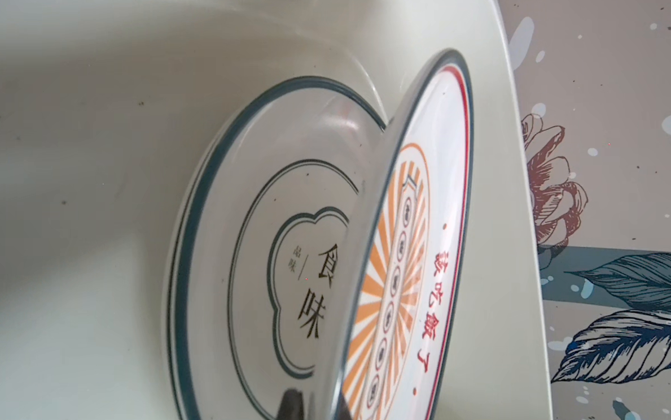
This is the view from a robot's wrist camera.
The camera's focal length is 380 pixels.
Q: Give the depth of the clover-outline plate seen at column 298, row 282 relative to the camera. Measure in centimeters. Digits only.
A: 17.5
Q: Give the depth of the bin seen at column 6, row 151 relative to the camera. Measure in centimeters. Digits only.
A: 8.8
Q: Give the depth of the sunburst plate seen at column 404, row 297 relative to the camera. Measure in centimeters. Digits only.
A: 16.5
Q: Give the depth of the spot at column 656, row 219 relative to the camera. Measure in centimeters. Digits only.
A: 51.4
